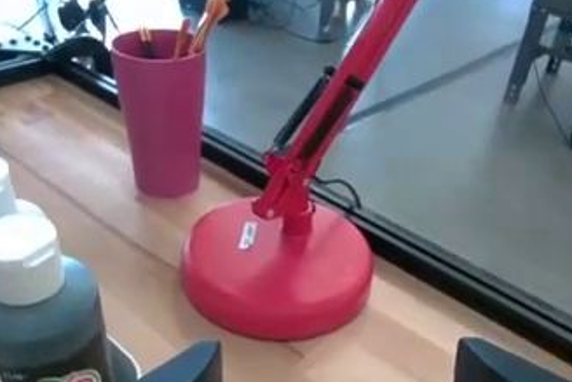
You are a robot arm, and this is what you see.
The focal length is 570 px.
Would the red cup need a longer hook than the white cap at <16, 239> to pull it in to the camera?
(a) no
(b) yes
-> b
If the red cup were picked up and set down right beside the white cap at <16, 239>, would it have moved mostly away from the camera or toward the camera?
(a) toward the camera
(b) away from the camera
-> a
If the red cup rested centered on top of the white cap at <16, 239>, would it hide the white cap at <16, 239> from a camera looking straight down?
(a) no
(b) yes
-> b
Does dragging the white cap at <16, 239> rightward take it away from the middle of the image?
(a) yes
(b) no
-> b
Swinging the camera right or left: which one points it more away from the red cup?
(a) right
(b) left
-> a
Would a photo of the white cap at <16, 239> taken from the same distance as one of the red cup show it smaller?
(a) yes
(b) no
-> a
